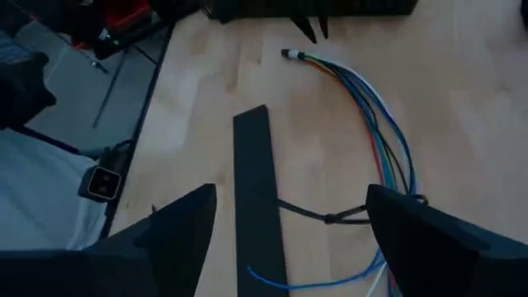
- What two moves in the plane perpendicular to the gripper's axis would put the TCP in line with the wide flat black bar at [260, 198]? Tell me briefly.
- Adjust 0.018 m left and 0.103 m down.
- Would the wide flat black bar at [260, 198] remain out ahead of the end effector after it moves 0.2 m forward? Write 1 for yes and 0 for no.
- 0
